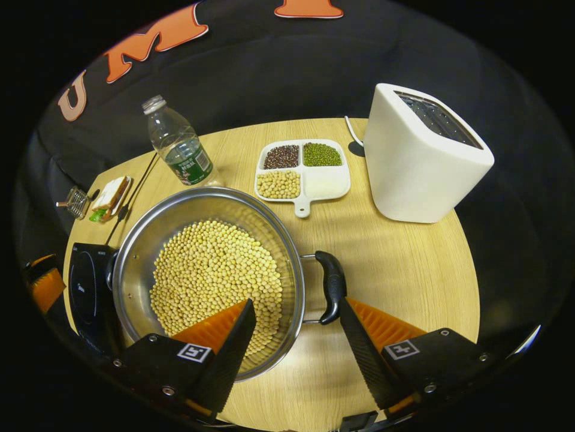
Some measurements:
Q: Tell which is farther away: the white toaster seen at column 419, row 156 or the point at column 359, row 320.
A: the white toaster seen at column 419, row 156
